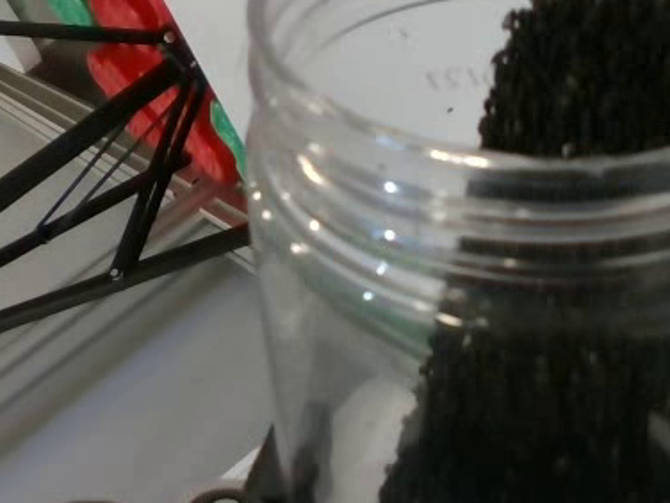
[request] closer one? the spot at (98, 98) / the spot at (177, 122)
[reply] the spot at (177, 122)
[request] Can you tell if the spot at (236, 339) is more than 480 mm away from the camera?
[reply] yes
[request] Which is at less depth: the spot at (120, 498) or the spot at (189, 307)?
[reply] the spot at (120, 498)
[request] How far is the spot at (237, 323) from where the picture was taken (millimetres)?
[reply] ~986 mm
